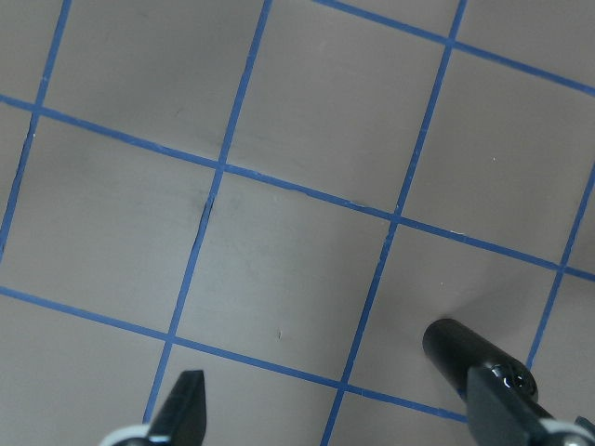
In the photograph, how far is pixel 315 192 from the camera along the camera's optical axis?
1.854 ft

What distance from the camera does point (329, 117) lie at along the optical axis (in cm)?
56.0

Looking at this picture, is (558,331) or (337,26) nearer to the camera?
(337,26)

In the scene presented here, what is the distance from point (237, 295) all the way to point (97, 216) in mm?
209

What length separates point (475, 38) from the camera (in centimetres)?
56.0

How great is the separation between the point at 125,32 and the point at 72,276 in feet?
1.051

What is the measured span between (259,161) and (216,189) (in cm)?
6.7

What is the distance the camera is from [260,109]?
55.6 cm

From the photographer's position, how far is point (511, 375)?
1.397 ft

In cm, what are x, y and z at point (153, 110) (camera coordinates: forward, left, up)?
(55.0, 18.9, 14.4)

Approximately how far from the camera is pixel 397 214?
0.571 meters

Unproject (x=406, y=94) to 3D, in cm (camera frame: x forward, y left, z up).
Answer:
(56.1, -13.7, 16.7)

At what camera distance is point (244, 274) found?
0.568 meters

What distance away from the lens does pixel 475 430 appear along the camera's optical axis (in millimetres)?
140

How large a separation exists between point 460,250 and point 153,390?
0.451 metres

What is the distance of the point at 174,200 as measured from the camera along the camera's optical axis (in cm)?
55.8

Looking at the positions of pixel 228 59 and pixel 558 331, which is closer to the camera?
pixel 228 59

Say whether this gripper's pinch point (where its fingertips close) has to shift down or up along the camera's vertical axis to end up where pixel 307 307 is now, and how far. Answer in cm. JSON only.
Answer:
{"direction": "down", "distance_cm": 5.5}

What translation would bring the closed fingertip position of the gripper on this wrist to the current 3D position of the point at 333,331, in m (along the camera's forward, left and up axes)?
(0.418, -0.031, -0.088)

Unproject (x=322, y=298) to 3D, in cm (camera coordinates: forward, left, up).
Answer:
(57.5, -2.7, -10.2)

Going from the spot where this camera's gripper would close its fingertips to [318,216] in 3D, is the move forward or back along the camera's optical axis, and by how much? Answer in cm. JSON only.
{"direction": "forward", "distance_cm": 40.7}

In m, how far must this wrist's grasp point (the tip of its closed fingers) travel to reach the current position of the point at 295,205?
0.413

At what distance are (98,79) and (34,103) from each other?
0.086 metres

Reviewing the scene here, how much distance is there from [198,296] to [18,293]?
0.765 feet
